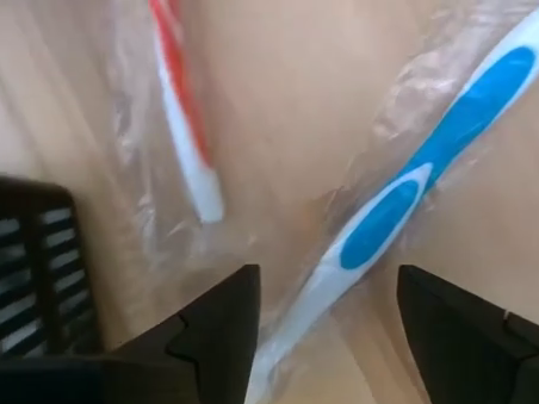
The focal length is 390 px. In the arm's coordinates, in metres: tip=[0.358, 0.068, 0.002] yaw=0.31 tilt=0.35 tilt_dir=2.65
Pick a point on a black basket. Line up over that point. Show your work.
Black basket: pixel (2, 304)
Where the gripper would land: (332, 285)
Error right in the picture: about -0.072 m
Error up in the picture: about 0.001 m
Picture right, in the arm's axes = (cos(yaw), sin(yaw)) = (cos(0.31), sin(0.31)) = (0.952, 0.305)
Picture up, in the arm's axes = (-sin(yaw), cos(yaw)) = (-0.305, 0.952)
Move = error right * picture right + error up * picture up = -0.072 * (0.952, 0.305) + 0.001 * (-0.305, 0.952) = (-0.069, -0.021) m
Goal = tip + move = (0.358, 0.068) + (-0.069, -0.021) = (0.289, 0.047) m
Length of the move = sqrt((-0.069)^2 + (-0.021)^2) = 0.072 m
Lined up before the move (within 0.02 m)? 0.072 >= 0.02, so no
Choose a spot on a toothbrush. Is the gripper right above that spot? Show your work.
Toothbrush: pixel (520, 57)
Where the gripper would land: (332, 285)
Error right in the picture: about 0.047 m
Error up in the picture: about 0.061 m
Picture right, in the arm's axes = (cos(yaw), sin(yaw)) = (cos(0.31), sin(0.31)) = (0.952, 0.305)
Picture up, in the arm's axes = (-sin(yaw), cos(yaw)) = (-0.305, 0.952)
Move = error right * picture right + error up * picture up = 0.047 * (0.952, 0.305) + 0.061 * (-0.305, 0.952) = (0.026, 0.072) m
Goal = tip + move = (0.358, 0.068) + (0.026, 0.072) = (0.384, 0.140) m
Length of the move = sqrt(0.026^2 + 0.072^2) = 0.077 m
Lined up (within 0.02 m)? 0.077 >= 0.02, so no
